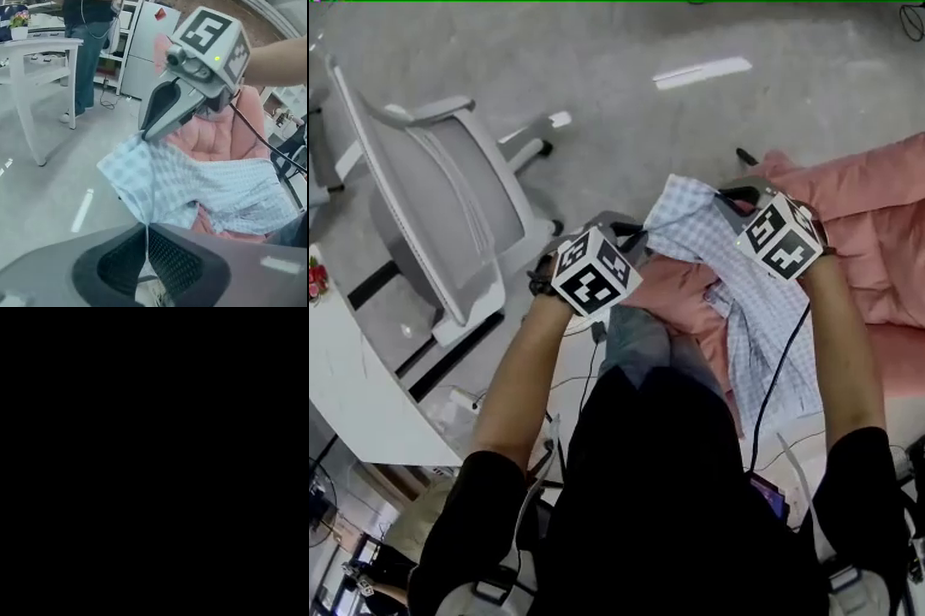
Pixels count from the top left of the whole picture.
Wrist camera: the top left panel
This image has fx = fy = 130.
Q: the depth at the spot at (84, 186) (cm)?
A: The camera is 76 centimetres from the spot at (84, 186).
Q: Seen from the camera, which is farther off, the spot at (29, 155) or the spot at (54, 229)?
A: It would be the spot at (29, 155).
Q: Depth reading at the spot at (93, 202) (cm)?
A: Somewhere near 71 centimetres.
